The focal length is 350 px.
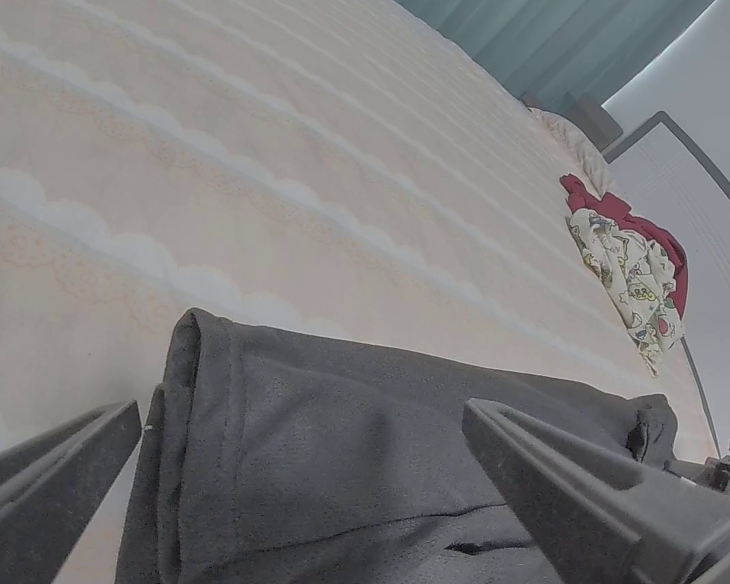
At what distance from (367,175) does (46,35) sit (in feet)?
0.757

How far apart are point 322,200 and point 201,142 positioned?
0.077 metres

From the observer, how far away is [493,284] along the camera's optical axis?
29.1cm

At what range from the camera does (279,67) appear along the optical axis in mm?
246

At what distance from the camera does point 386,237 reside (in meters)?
0.225

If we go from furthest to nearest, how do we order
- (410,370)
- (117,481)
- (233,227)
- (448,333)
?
(448,333), (410,370), (233,227), (117,481)

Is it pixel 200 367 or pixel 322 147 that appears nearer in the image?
pixel 200 367

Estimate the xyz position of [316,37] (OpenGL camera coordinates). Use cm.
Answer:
(-4.5, 27.9, -32.7)

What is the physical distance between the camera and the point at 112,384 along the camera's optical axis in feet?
0.308

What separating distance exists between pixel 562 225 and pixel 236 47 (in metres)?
0.554

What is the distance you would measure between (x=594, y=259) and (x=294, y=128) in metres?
0.532

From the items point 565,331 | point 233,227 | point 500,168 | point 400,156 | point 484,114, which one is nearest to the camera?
point 233,227

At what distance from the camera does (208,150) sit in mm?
161

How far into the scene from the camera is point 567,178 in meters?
0.799

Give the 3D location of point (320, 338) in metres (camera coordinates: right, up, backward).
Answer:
(-0.019, -0.020, -0.154)

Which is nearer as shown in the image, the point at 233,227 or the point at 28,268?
the point at 28,268

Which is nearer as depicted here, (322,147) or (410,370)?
(410,370)

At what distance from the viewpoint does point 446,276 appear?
0.818ft

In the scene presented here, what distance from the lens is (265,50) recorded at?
0.811ft

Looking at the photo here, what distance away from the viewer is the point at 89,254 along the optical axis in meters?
0.103

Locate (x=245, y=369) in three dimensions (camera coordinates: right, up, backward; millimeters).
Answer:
(-42, -29, -124)

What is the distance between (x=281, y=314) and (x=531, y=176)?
1.958ft
